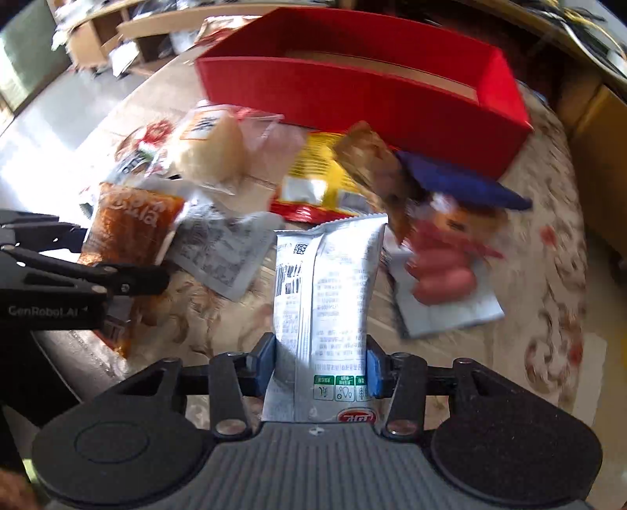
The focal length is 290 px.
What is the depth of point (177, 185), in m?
0.207
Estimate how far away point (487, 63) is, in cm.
24.0
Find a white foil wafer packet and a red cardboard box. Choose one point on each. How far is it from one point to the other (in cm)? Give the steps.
White foil wafer packet: pixel (327, 264), depth ≈ 13.8 cm
Red cardboard box: pixel (438, 92), depth ≈ 16.4 cm
Difference across the image ≈ 14.7 cm
Depth difference = 16.4 - 13.8 = 2.6 cm
Distance = sqrt(difference across the image^2 + depth difference^2) = sqrt(14.7^2 + 2.6^2) = 14.9 cm
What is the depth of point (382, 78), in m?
0.171
